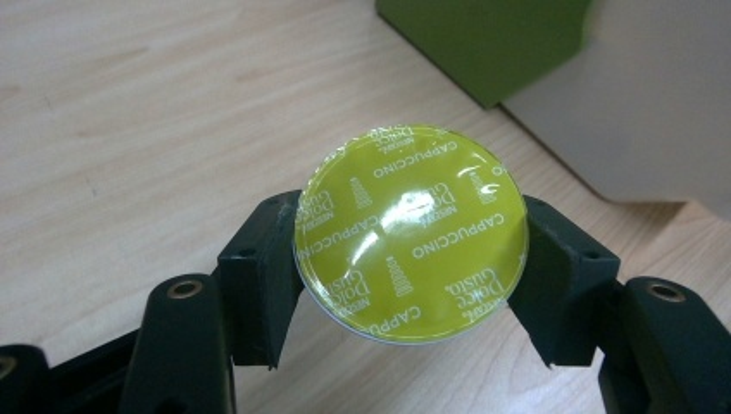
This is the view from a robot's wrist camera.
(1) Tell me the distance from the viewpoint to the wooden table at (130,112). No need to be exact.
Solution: About 0.21 metres.
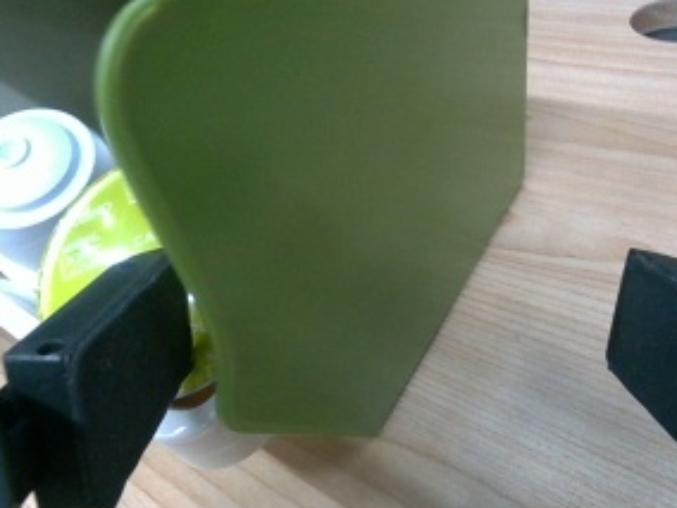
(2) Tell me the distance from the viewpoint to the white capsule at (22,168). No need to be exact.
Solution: About 0.13 metres.
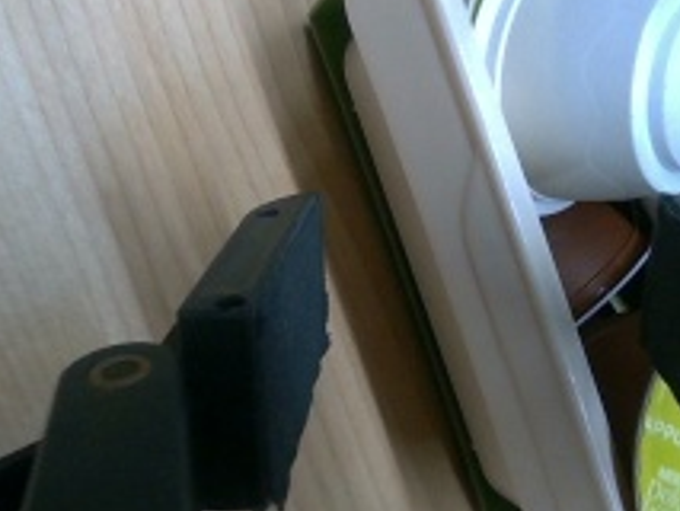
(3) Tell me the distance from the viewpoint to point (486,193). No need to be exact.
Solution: About 0.11 metres.
